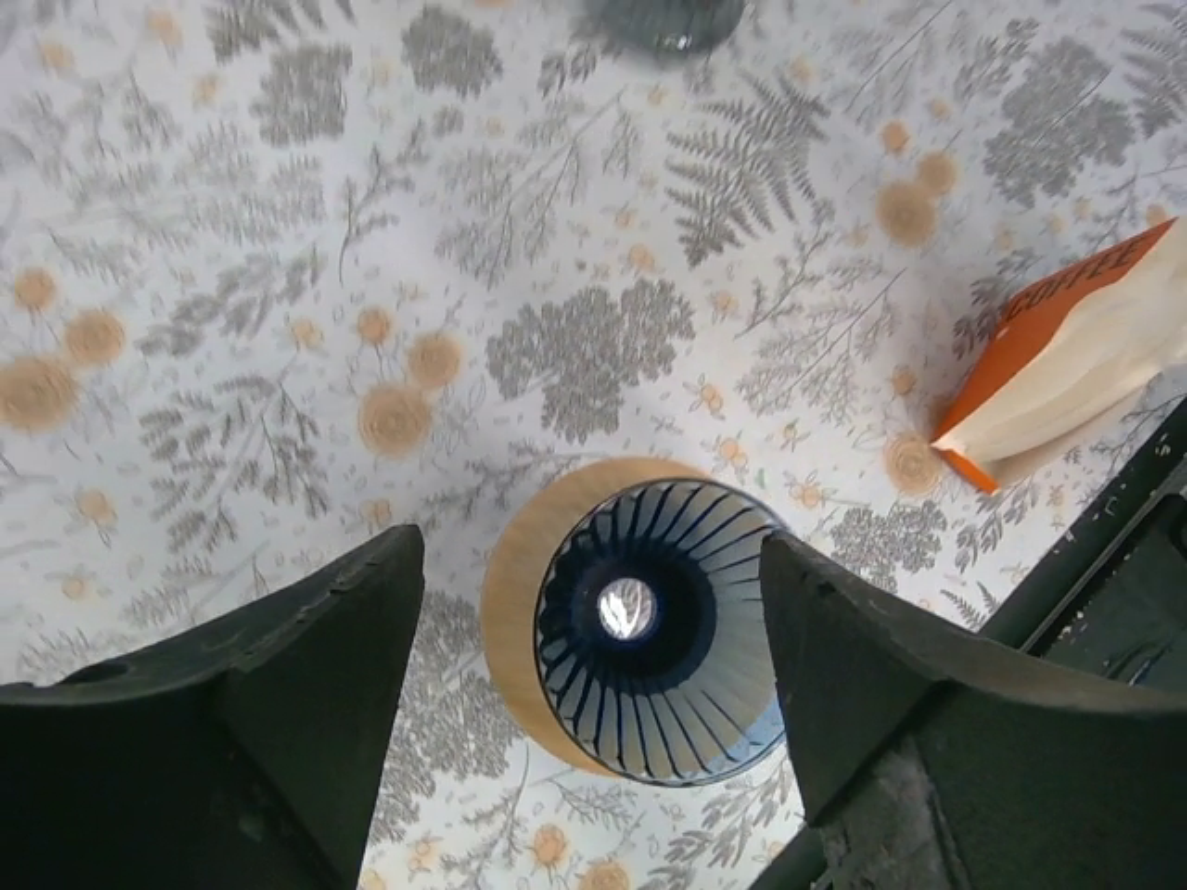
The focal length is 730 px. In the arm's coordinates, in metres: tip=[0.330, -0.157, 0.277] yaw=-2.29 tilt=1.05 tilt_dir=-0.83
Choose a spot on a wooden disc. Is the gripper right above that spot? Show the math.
Wooden disc: at (522, 557)
Going straight down, the gripper lands at: (523, 558)
Error right in the picture ≈ 0.000 m
Error up in the picture ≈ 0.000 m
Picture right, in the arm's axes = (cos(yaw), sin(yaw)) = (cos(-2.29), sin(-2.29)) = (-0.659, -0.752)
Picture up, in the arm's axes = (-sin(yaw), cos(yaw)) = (0.752, -0.659)
Move = error right * picture right + error up * picture up = 0.000 * (-0.659, -0.752) + 0.000 * (0.752, -0.659) = (0.000, 0.000) m
Target = tip + move = (0.330, -0.157) + (0.000, 0.000) = (0.330, -0.157) m
Length of the move = sqrt(0.000^2 + 0.000^2) = 0.000 m
Lined up (within 0.02 m)? 0.000 < 0.02, so yes
